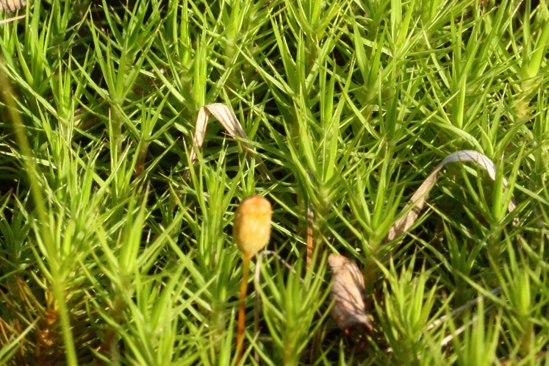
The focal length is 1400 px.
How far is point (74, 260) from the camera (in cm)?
17.6
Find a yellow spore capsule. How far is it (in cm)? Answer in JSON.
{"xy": [253, 225], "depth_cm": 16.6}
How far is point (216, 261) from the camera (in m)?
0.179
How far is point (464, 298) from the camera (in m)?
0.185
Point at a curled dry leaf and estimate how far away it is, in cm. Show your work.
Pixel: (429, 184)
Edge pixels: (388, 233), (486, 156)
Size in pixels = √((486 − 388)² + (233 − 156)²) = 125 px
True size ≈ 1.7 cm
Distance = focal length × true size ÷ size in pixels = 1400 × 1.7 ÷ 125 = 19.0 cm
